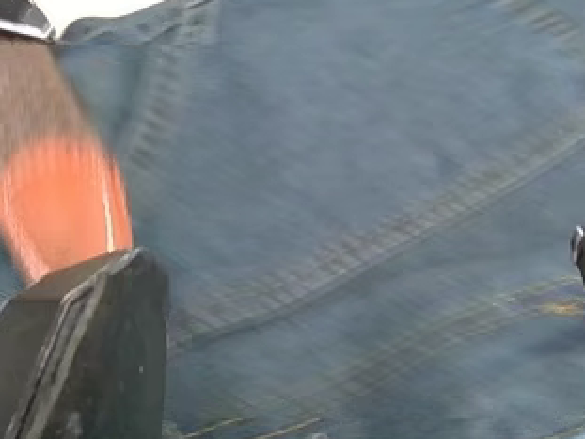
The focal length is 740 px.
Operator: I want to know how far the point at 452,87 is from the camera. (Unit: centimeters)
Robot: approximately 26.9 cm
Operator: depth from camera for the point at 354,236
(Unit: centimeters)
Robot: approximately 22.6 cm
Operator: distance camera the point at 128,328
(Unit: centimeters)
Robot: approximately 8.3 cm
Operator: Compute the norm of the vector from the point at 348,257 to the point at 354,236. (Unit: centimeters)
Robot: approximately 0.8 cm
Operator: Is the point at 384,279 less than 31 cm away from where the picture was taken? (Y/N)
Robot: Y
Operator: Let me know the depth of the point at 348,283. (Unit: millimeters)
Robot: approximately 214 mm
